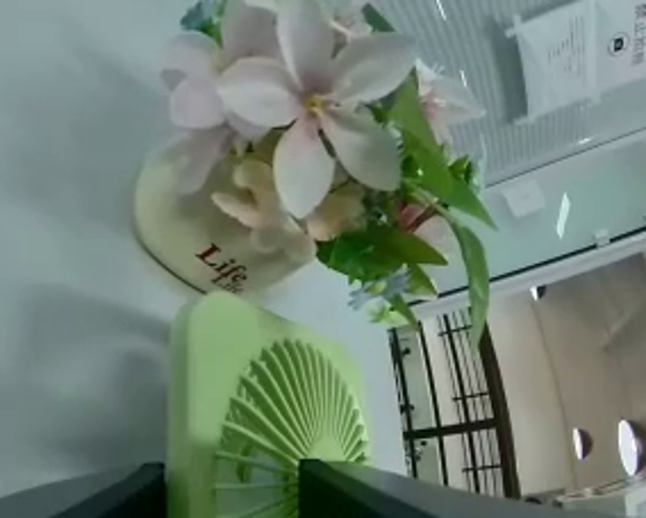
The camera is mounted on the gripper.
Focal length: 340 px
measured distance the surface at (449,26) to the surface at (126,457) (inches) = 37.6
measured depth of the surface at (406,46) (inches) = 4.2
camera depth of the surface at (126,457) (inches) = 5.2
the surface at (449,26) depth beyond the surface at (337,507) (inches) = 26.0
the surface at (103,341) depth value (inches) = 5.7
